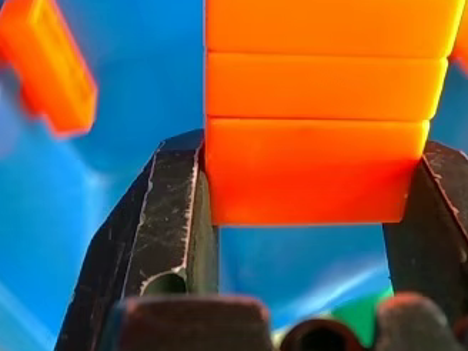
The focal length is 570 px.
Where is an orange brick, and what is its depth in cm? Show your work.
Position in the image: (323, 89)
Edge pixels: (205, 84), (440, 90)
Size in the image = sqrt((440 - 205)^2 + (90 - 84)^2) = 235 px
Actual size: about 3.4 cm
Depth = focal length * actual size / size in the image = 570 * 3.4 / 235 = 8.2 cm
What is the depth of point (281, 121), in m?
0.082
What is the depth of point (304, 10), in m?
0.074
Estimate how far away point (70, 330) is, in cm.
6.4
